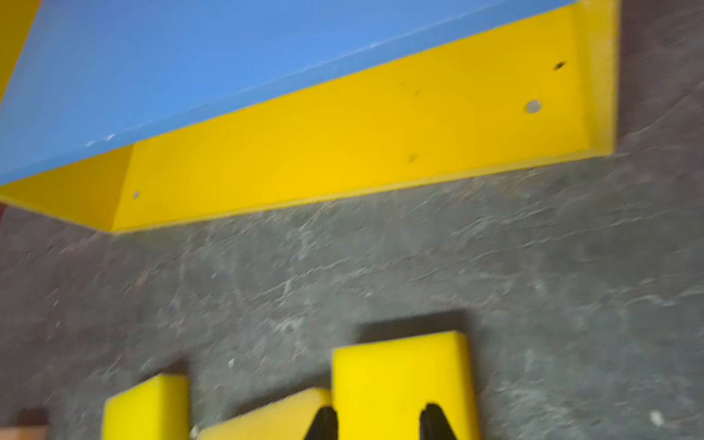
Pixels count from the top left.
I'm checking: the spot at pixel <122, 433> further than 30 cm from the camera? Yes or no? yes
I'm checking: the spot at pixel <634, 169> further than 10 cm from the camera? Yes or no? yes
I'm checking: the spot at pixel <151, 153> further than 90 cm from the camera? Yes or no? no
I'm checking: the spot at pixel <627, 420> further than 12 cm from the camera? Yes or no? yes
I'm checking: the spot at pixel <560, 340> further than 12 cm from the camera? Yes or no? yes
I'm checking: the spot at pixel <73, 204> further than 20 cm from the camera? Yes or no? yes
